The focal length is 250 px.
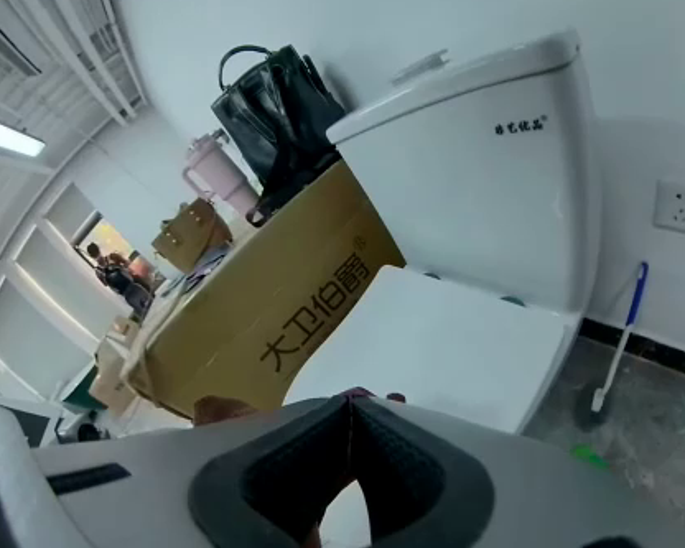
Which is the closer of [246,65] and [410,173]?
[410,173]

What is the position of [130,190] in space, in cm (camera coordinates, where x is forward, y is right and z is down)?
(266.2, -281.2, -110.0)

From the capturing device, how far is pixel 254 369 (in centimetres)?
53.3

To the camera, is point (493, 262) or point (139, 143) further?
point (139, 143)

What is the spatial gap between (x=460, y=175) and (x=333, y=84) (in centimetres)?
49.6

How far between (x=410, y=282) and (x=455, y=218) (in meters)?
0.156

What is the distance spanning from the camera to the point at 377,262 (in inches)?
24.86

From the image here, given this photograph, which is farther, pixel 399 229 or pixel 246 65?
pixel 246 65

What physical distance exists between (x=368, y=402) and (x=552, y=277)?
0.966 ft

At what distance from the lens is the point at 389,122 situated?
0.886ft

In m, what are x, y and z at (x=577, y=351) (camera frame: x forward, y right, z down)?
(0.489, 0.618, 0.208)

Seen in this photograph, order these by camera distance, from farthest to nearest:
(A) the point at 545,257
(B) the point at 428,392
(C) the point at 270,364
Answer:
(C) the point at 270,364, (B) the point at 428,392, (A) the point at 545,257

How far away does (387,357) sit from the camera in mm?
379

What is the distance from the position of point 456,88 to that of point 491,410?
0.338 metres

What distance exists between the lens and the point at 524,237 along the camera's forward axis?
9.74 inches

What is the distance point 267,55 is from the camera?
45.0cm

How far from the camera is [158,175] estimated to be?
9.040 feet

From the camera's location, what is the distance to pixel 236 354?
505 millimetres

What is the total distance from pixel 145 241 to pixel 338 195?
11.711 ft

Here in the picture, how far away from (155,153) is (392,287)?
3.731 metres

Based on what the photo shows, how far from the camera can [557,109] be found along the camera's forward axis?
132 millimetres

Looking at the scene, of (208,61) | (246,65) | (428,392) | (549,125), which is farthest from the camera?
(208,61)

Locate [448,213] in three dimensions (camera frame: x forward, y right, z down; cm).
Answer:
(31.9, 14.5, -8.4)
